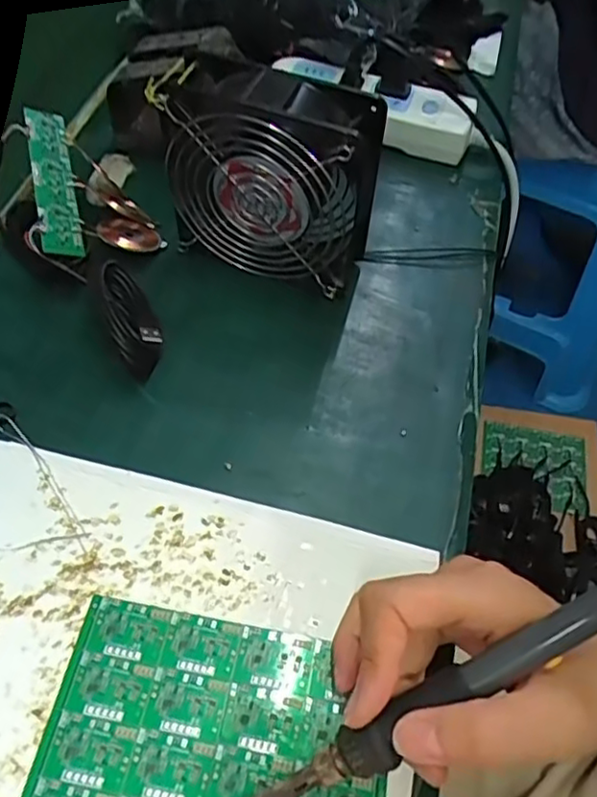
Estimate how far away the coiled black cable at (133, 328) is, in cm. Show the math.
Edges: (100, 265), (153, 372)
Actual span: about 7.1 cm
Apparent span = sqrt((153 - 100)^2 + (372 - 265)^2) = 119 px
Focal length: about 640 px
Distance = focal length * actual span / apparent span = 640 * 7.1 / 119 = 38.2 cm
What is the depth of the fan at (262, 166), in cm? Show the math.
Edges: (274, 69), (274, 278)
Actual span: about 12.5 cm
Apparent span = 278 - 69 = 209 px
Distance = focal length * actual span / apparent span = 640 * 12.5 / 209 = 38.3 cm
